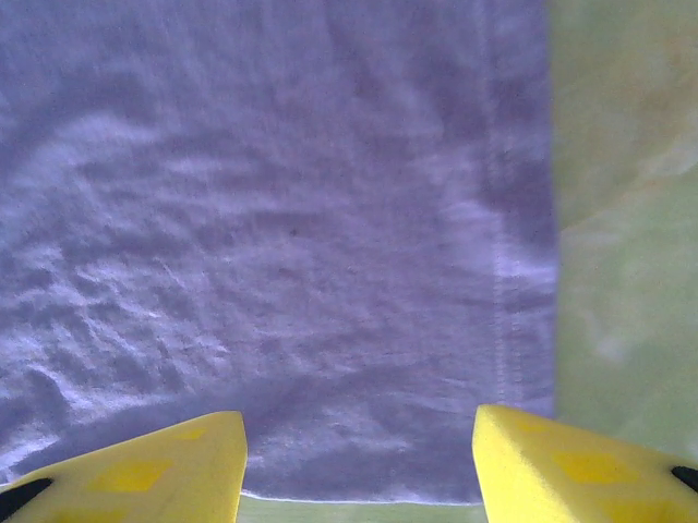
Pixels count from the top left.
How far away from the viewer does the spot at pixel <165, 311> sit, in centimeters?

17.8 cm

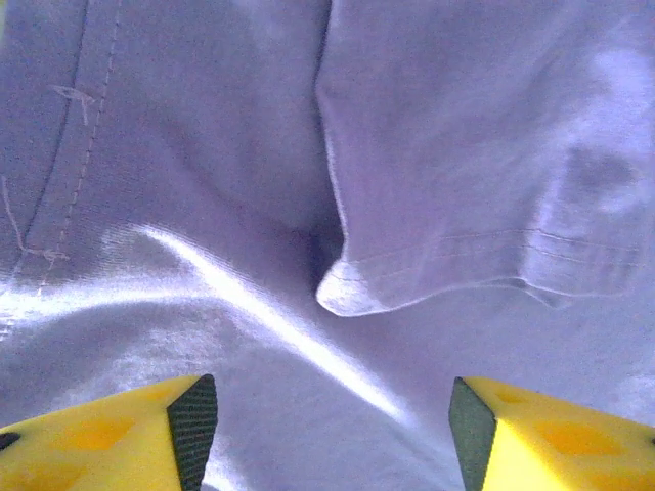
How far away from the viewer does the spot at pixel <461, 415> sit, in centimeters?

8.8 cm

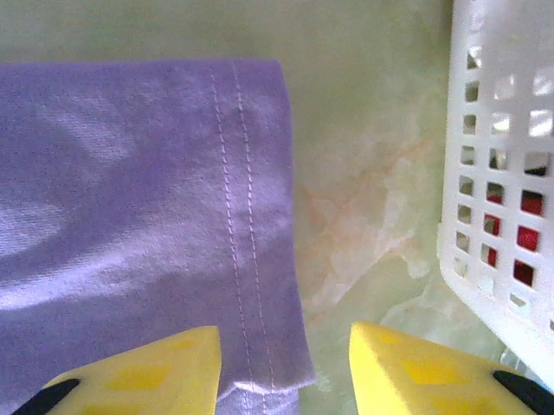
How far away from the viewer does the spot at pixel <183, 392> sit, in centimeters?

6.2 cm

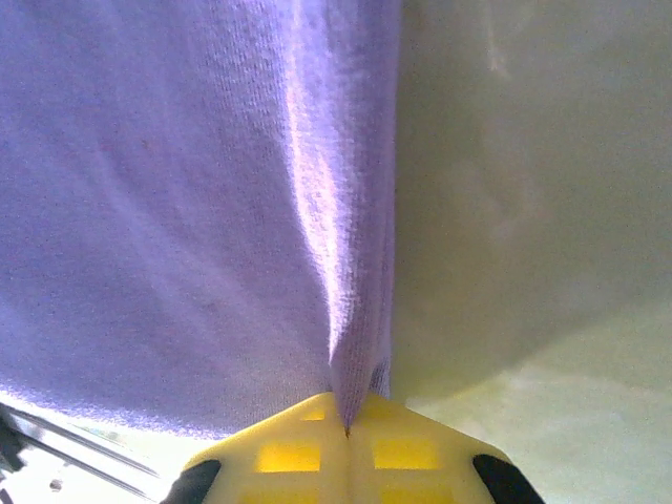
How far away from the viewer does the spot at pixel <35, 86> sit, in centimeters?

8.2 cm

